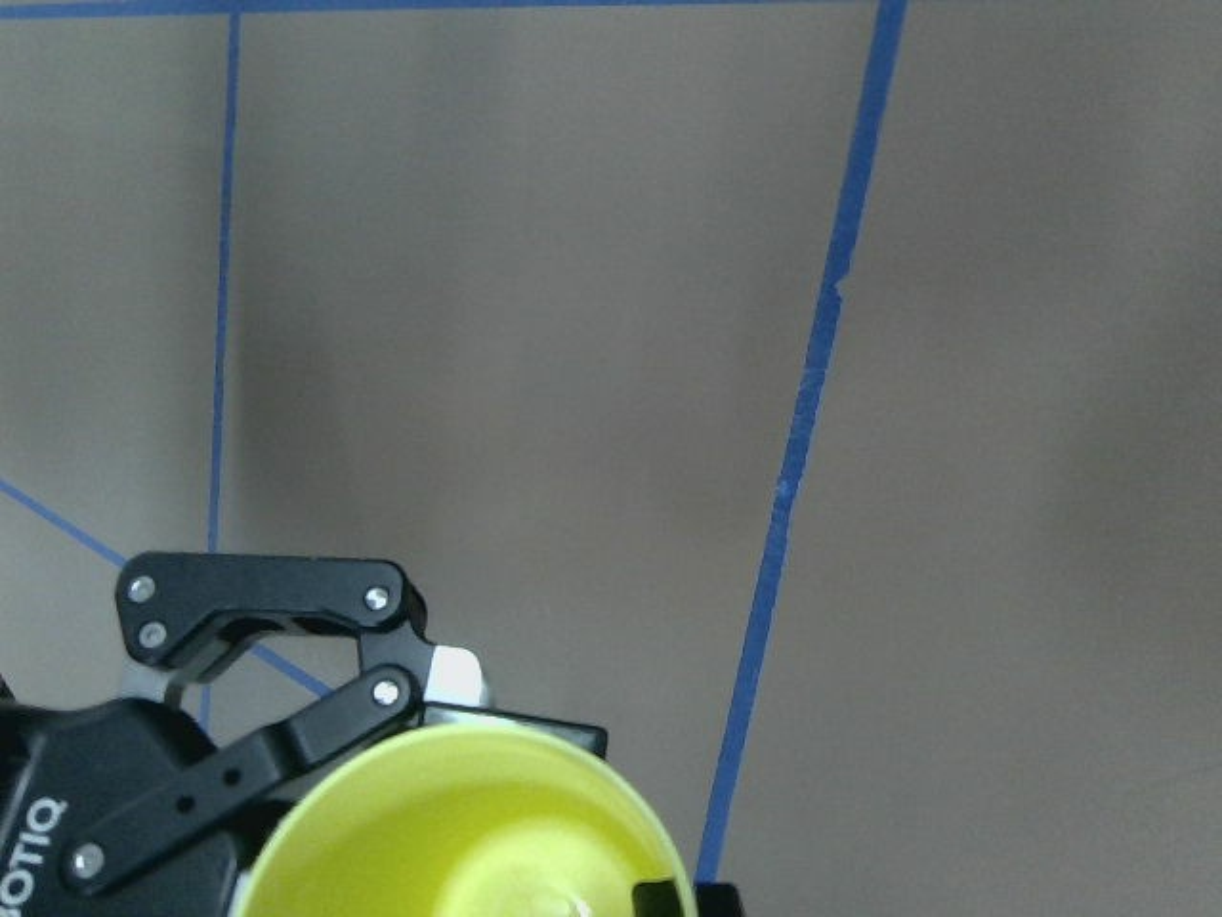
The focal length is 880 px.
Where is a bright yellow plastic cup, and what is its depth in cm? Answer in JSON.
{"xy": [451, 820], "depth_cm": 17.3}
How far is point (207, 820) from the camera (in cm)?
15.6
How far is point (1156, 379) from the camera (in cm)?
27.4
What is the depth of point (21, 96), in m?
0.684
